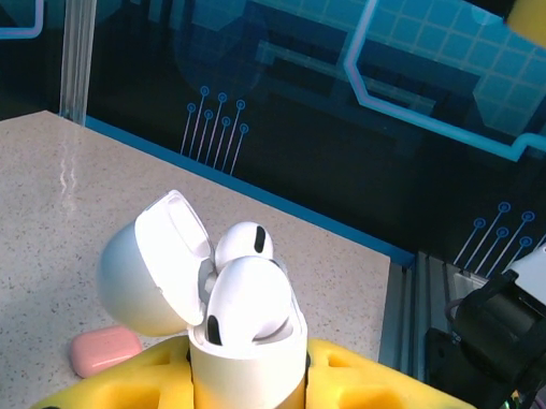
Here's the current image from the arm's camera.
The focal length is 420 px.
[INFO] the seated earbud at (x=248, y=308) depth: 0.07 m.
